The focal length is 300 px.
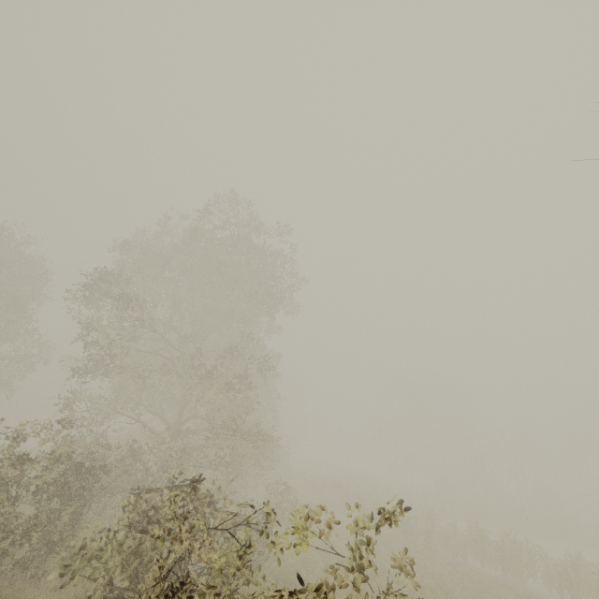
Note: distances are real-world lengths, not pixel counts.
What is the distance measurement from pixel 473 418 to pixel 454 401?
9.21 metres

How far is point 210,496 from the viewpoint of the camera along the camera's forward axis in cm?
666

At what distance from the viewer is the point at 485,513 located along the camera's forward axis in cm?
2695

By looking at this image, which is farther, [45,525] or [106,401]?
[106,401]

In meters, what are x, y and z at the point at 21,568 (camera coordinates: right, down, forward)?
(-7.89, 7.62, 8.48)

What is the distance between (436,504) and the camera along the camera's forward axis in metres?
29.6

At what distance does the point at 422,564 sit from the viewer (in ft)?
46.5

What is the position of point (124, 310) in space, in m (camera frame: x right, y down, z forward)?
(-7.80, 0.48, 13.30)

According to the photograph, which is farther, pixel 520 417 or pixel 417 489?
pixel 520 417

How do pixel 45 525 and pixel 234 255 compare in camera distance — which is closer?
pixel 45 525

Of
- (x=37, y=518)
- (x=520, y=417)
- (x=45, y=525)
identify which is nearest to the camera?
(x=45, y=525)

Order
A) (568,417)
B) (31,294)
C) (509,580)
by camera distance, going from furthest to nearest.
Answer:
(568,417) → (31,294) → (509,580)

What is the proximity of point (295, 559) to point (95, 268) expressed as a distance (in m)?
14.6

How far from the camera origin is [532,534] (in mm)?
26906

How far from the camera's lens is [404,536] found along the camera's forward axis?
55.3 feet

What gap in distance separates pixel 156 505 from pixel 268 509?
563 centimetres

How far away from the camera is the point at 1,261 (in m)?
19.2
